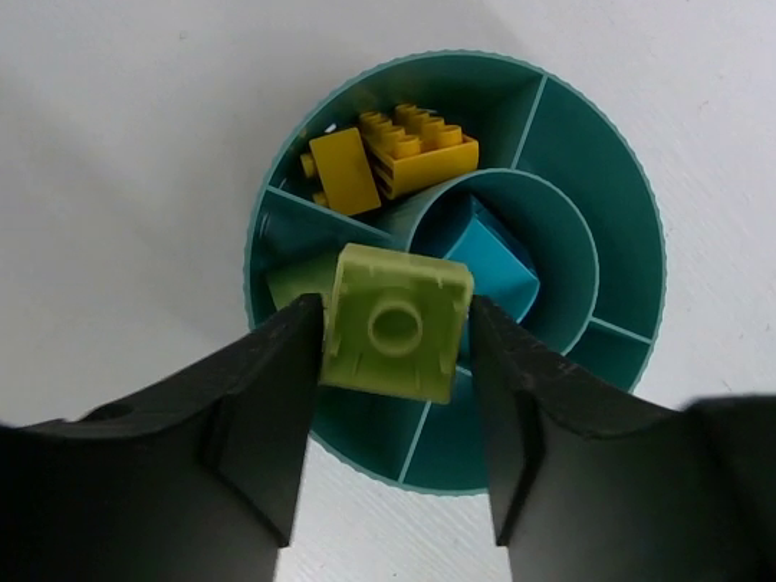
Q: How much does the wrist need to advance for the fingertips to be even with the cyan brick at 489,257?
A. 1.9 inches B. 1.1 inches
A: B. 1.1 inches
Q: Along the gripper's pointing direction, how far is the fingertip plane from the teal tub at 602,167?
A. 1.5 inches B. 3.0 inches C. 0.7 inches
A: B. 3.0 inches
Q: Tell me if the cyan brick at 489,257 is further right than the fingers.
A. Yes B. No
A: A. Yes
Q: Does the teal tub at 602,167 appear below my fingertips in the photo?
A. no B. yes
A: A. no
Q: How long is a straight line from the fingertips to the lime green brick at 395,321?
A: 0.5 inches
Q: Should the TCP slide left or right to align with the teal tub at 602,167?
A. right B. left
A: A. right
